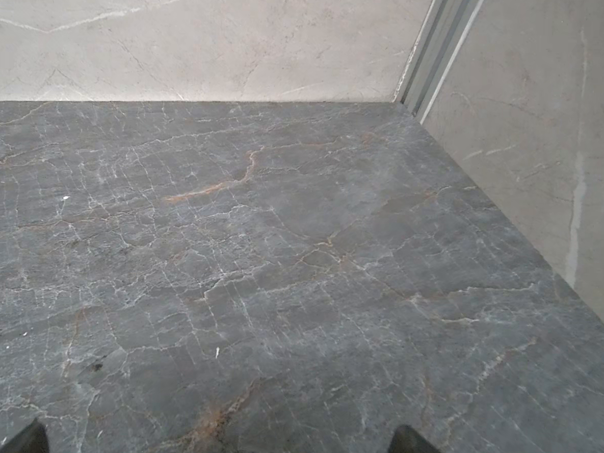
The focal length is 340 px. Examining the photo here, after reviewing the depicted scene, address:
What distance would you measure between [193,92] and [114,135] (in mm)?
120

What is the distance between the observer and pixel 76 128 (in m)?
0.31

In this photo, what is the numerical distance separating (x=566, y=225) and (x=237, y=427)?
1.044 feet

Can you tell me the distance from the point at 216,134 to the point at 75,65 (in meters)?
0.18

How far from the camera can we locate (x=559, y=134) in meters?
0.35

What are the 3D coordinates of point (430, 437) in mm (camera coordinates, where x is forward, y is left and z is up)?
(191, -63, -102)

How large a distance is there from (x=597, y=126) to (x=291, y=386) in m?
0.31

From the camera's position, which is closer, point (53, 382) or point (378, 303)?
point (53, 382)

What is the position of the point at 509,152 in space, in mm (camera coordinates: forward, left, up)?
(389, -190, 65)

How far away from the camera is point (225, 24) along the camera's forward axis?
36.6cm

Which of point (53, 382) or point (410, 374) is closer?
point (53, 382)

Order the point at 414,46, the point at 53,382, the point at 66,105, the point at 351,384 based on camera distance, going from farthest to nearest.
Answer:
the point at 414,46
the point at 66,105
the point at 351,384
the point at 53,382

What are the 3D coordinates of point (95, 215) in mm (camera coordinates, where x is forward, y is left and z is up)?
(239, 161, 9)

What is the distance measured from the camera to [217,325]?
0.20m

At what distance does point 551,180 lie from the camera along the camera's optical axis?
1.173 ft

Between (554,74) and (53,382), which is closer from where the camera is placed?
(53,382)

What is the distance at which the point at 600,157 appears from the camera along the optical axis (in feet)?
1.08

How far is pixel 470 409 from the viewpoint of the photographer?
0.21m

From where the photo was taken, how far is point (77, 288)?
0.19 meters

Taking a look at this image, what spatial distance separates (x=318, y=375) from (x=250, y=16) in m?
0.34

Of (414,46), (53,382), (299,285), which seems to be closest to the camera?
(53,382)

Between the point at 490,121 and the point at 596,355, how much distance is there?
229mm

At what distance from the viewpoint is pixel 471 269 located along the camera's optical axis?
28.6 centimetres
